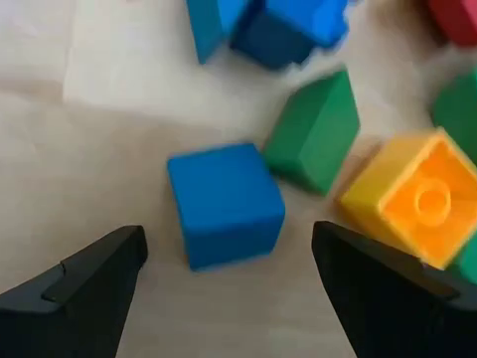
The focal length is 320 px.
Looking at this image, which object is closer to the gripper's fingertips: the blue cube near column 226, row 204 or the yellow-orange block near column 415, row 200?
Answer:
blue cube
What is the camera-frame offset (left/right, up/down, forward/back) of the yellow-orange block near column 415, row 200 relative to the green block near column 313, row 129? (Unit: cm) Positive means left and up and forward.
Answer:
(-3.5, -2.1, 0.8)
